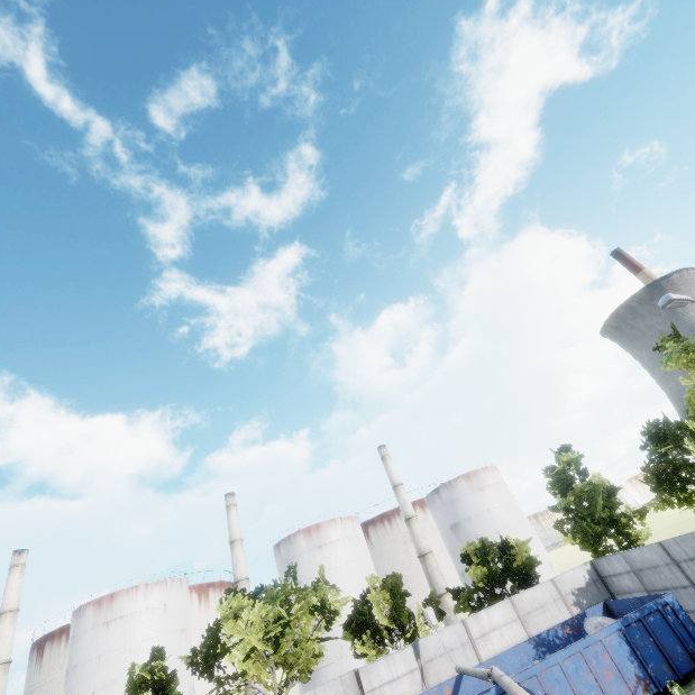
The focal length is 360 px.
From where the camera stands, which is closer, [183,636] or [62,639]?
[183,636]

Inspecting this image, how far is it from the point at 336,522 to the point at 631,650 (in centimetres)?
4039

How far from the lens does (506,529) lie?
5007cm

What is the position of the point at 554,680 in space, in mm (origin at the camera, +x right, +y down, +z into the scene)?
(7241, 11742, 12444)

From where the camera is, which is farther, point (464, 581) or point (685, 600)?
point (464, 581)

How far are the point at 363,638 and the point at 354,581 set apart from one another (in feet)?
96.8

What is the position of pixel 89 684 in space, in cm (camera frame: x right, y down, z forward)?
(-2713, 3562, 3748)

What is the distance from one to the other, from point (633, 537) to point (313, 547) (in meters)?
36.4

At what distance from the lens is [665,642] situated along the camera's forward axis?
1337 cm

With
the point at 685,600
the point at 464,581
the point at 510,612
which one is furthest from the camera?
the point at 464,581

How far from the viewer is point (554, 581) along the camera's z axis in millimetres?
20555

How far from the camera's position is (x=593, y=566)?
2119cm

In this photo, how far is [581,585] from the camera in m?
20.5

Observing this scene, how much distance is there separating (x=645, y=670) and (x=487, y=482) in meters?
43.6

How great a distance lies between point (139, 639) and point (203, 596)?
45714mm

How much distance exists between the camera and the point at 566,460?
2518 centimetres

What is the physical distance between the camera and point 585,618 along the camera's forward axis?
17216 mm

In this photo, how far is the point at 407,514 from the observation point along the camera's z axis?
51082mm

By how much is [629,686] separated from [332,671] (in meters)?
38.2

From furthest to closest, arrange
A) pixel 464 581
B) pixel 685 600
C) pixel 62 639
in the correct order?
pixel 62 639 → pixel 464 581 → pixel 685 600

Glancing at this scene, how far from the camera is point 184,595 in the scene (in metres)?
46.9

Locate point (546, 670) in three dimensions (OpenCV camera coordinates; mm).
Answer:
(7048, 11522, 12595)

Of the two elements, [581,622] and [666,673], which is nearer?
[666,673]
